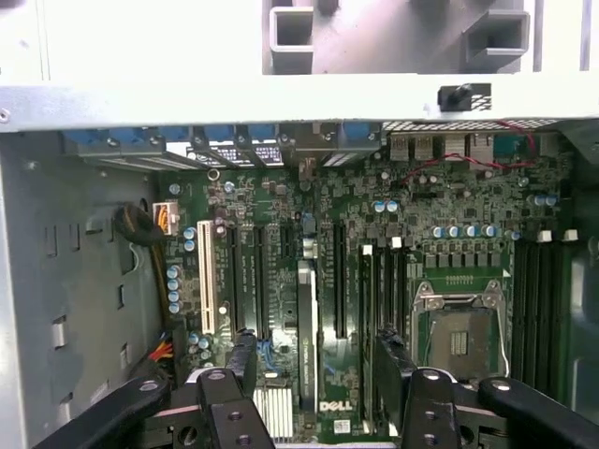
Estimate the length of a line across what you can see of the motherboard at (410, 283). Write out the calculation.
Real size: about 31.0 cm
Edge pixels: (175, 321), (562, 259)
Size in pixels = sqrt((562 - 175)^2 + (321 - 259)^2) = 392 px
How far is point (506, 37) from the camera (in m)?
0.26
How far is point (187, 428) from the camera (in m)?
0.09
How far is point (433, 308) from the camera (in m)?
0.29
